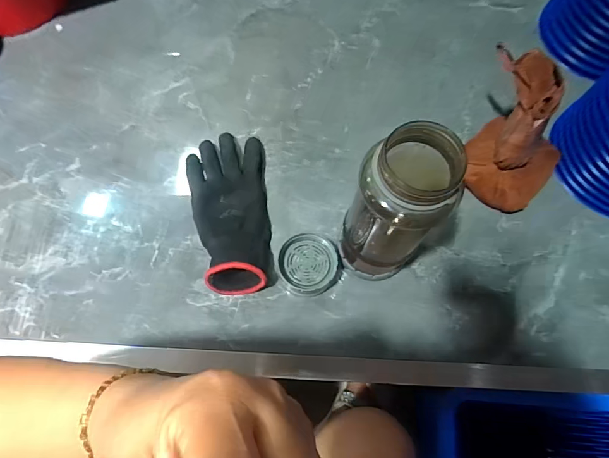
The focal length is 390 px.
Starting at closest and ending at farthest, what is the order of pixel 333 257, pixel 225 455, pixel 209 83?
1. pixel 225 455
2. pixel 333 257
3. pixel 209 83

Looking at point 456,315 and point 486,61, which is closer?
point 456,315

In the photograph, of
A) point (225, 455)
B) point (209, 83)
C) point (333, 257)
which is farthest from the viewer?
point (209, 83)

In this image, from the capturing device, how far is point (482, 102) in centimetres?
52.9

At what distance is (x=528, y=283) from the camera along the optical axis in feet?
1.471

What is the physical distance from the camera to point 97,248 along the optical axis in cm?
45.4

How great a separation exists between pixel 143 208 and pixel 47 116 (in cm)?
19.0

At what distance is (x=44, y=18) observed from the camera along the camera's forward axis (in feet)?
1.811

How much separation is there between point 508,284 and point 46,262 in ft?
1.734

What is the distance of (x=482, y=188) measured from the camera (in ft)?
1.528

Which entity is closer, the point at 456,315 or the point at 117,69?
the point at 456,315

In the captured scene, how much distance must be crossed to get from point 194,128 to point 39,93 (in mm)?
218

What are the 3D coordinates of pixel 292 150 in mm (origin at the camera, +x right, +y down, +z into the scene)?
(-15, -101, 503)

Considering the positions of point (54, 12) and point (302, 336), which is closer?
point (302, 336)

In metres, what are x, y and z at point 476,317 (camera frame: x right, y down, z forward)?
(0.190, 0.098, 0.434)

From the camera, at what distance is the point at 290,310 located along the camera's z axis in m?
0.437

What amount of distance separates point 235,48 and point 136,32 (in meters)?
0.143

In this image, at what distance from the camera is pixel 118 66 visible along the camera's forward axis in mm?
538

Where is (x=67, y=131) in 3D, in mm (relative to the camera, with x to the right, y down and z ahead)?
(-304, -124, 504)

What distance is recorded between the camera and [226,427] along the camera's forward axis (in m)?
0.114

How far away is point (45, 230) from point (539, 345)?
57.1 cm

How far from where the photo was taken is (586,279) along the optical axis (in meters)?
0.444

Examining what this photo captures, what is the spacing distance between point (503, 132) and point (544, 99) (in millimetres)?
49
